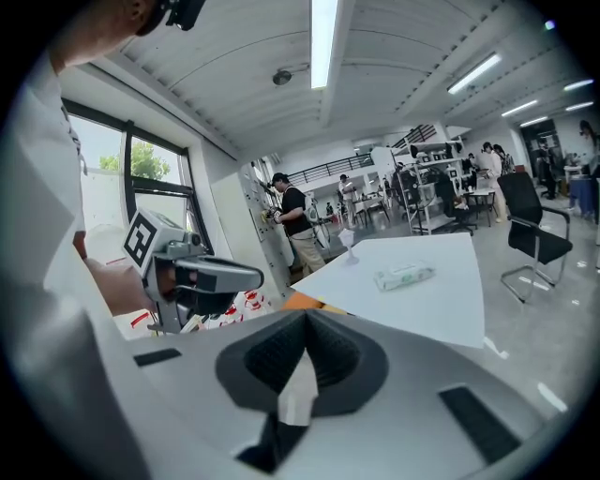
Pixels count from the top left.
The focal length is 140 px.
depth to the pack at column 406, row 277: 0.40 m
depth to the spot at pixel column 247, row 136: 2.28 m
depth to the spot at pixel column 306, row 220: 1.80 m
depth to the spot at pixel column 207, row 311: 0.18 m
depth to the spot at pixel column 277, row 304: 1.79 m
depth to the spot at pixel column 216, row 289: 0.15 m
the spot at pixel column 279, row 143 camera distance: 2.58 m
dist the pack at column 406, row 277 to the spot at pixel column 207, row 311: 0.53 m
